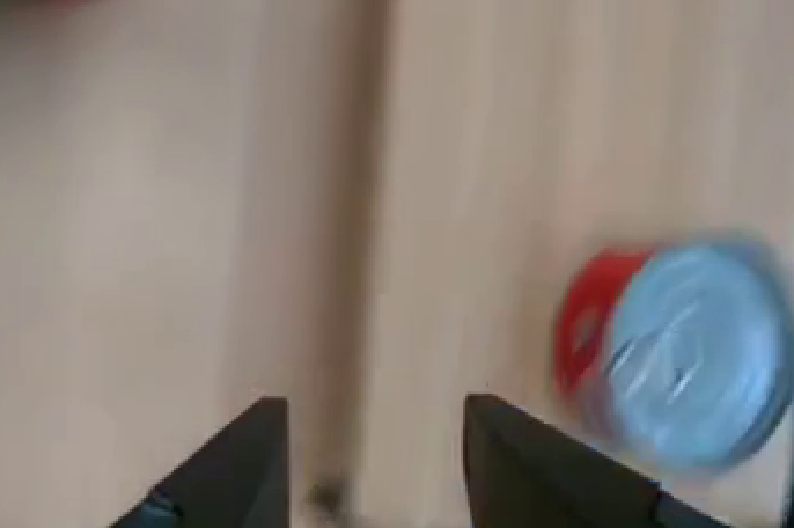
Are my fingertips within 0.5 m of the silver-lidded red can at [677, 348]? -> yes
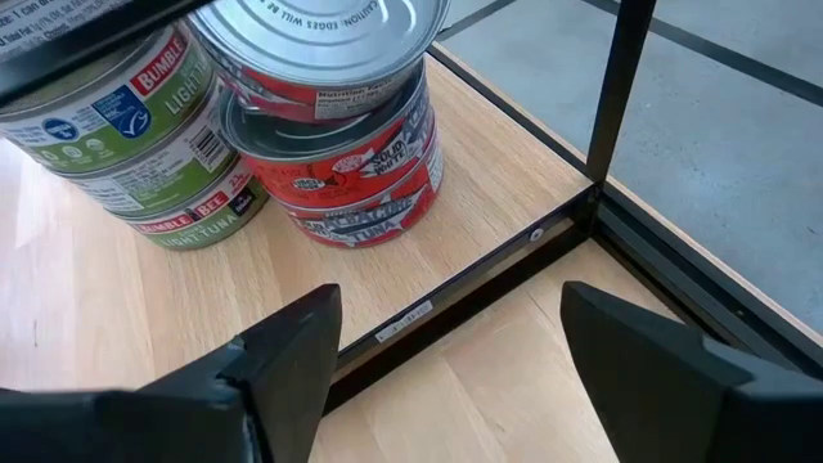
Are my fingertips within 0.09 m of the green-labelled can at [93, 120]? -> no
